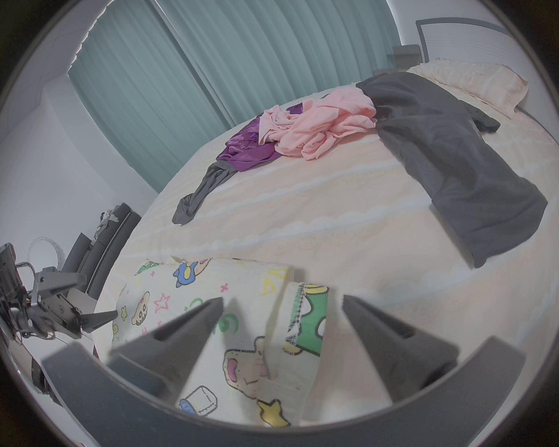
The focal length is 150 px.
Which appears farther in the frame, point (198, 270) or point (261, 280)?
point (198, 270)

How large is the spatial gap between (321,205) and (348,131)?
5.92 inches

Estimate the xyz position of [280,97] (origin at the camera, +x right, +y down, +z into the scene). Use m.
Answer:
(0.012, -1.092, 1.067)

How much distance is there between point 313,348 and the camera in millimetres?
67

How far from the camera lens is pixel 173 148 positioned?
1.429 metres

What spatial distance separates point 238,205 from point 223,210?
0.106ft

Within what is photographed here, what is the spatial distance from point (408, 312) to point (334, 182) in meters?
0.156

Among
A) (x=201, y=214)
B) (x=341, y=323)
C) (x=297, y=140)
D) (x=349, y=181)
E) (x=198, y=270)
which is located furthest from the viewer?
(x=201, y=214)

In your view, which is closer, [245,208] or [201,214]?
[245,208]

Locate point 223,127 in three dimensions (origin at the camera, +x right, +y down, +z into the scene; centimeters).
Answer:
(-55.4, -95.5, 128.4)

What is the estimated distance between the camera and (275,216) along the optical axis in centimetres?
18.7

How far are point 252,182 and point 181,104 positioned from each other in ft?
5.317

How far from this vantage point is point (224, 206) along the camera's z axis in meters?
0.260

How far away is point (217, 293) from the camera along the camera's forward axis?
109 mm

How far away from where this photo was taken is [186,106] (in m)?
1.087

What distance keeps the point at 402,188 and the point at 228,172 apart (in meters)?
0.335

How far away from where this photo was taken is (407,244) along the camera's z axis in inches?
3.94

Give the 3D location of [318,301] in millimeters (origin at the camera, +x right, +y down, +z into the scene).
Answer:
(24, 47, 85)

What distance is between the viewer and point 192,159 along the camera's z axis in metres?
0.915

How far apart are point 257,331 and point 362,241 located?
0.106m

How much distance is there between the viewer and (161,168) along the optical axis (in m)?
1.609

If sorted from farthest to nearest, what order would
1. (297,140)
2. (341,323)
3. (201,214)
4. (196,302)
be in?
(201,214), (297,140), (196,302), (341,323)

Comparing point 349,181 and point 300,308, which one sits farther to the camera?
point 349,181
